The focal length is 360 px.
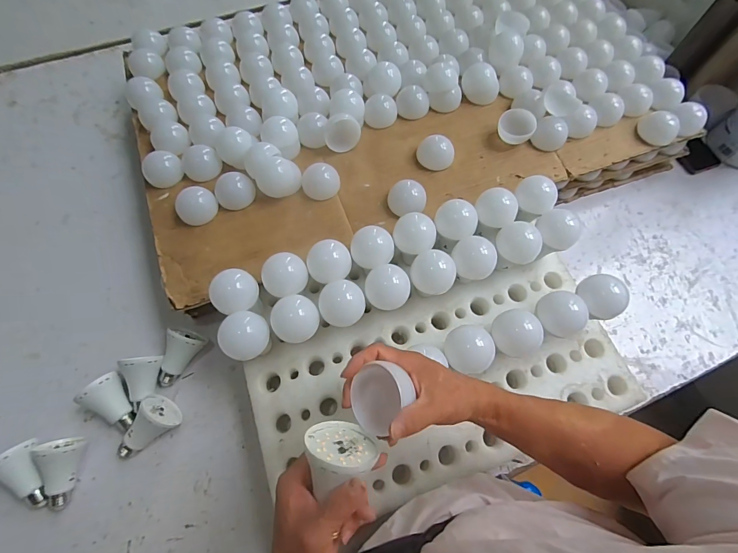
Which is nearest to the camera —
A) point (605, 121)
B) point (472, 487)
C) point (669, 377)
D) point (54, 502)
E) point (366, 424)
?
point (366, 424)

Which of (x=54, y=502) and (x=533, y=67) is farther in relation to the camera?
(x=533, y=67)

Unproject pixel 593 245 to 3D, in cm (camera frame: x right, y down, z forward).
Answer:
(44.4, -6.2, 71.7)

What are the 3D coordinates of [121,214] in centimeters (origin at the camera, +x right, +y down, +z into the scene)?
(-49.8, -12.5, 72.9)

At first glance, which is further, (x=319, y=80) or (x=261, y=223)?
(x=319, y=80)

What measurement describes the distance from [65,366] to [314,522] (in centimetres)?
57.0

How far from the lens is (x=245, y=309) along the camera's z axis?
0.511m

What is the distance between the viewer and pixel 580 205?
75.3 cm

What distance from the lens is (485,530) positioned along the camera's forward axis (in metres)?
0.317

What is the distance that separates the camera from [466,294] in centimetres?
58.9

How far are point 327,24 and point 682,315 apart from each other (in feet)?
3.012

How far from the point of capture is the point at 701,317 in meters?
0.661

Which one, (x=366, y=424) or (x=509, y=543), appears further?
(x=366, y=424)

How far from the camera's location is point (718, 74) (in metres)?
0.795

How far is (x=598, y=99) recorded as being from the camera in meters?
0.700

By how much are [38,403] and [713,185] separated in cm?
132.6

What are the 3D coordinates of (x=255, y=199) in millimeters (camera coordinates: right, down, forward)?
(-198, -134, 633)

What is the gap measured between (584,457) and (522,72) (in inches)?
27.33

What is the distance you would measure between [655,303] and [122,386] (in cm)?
93.2

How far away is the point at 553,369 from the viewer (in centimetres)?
57.1

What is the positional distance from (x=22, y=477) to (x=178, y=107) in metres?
0.642

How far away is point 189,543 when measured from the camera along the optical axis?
519mm

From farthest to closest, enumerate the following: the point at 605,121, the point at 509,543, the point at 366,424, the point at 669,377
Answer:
the point at 605,121, the point at 669,377, the point at 366,424, the point at 509,543
